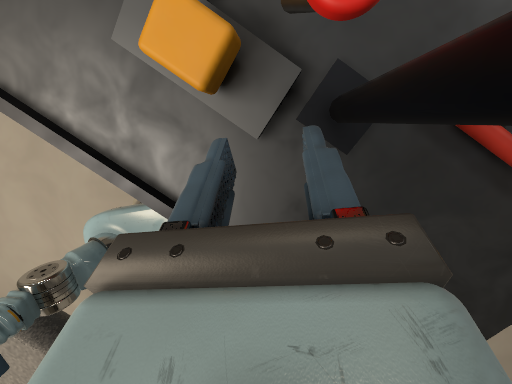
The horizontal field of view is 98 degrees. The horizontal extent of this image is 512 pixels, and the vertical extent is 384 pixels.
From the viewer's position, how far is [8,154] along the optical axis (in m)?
1.33

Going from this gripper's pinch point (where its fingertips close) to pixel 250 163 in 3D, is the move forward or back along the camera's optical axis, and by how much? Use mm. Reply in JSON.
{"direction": "forward", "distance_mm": 85}

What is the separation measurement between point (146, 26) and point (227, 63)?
6.0 centimetres

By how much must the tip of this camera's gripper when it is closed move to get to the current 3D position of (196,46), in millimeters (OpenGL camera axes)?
(-49, 75, -7)

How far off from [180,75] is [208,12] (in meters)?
0.04

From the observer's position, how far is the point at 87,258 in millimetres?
682

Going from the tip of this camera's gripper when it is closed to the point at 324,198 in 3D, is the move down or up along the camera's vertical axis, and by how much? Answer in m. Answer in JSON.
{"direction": "down", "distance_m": 0.030}

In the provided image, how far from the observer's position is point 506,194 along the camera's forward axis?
0.696 feet

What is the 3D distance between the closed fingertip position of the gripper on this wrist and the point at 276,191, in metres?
0.10

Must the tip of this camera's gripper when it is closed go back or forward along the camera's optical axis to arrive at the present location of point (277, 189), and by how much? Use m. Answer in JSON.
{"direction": "forward", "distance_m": 0.089}

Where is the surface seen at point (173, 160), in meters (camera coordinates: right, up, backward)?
(-0.091, 0.035, -0.246)

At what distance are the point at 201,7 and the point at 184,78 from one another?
46 millimetres

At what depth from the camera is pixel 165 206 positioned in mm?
247

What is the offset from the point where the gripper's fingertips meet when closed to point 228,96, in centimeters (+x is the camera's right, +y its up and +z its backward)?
(-3.3, 6.0, -5.4)

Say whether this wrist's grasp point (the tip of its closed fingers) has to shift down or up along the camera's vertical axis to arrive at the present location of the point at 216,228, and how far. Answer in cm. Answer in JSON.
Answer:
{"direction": "down", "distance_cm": 3.9}

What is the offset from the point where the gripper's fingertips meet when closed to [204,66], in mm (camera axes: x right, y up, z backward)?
(-44, 63, -10)

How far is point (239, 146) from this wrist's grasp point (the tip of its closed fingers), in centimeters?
8.7

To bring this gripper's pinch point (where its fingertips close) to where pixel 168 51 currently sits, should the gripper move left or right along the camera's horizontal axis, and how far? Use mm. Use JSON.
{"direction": "left", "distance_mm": 70}

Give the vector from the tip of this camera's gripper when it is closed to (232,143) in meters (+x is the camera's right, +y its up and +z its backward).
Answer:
(-0.032, 0.023, -0.081)

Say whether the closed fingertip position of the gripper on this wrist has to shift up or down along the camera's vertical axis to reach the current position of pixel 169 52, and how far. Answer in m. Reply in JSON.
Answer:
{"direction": "up", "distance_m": 0.073}
